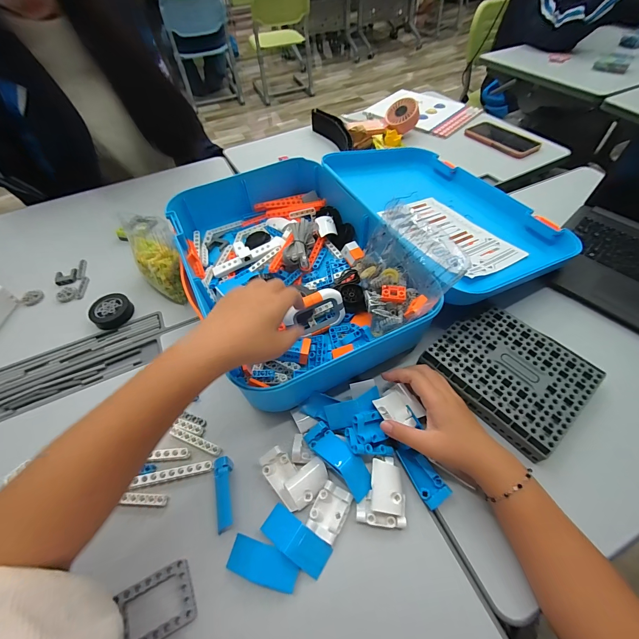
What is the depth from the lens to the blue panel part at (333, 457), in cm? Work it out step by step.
Edge pixels: (310, 428), (367, 494)
Physical size across the view ≈ 9.5 cm
Size in the image = √((367 − 310)² + (494 − 428)²) = 87 px
Focal length ≈ 320 px
Distance from the camera = focal length × physical size ÷ size in the image = 320 × 9.5 ÷ 87 = 34.9 cm
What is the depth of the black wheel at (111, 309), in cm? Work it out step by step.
Edge pixels: (88, 311), (134, 311)
Physical size across the view ≈ 7.4 cm
Size in the image = 134 − 88 = 46 px
Distance from the camera = focal length × physical size ÷ size in the image = 320 × 7.4 ÷ 46 = 51.5 cm
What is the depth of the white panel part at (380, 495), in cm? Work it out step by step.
Edge pixels: (381, 457), (381, 528)
Physical size across the view ≈ 7.5 cm
Size in the image = 528 − 457 = 71 px
Distance from the camera = focal length × physical size ÷ size in the image = 320 × 7.5 ÷ 71 = 33.8 cm
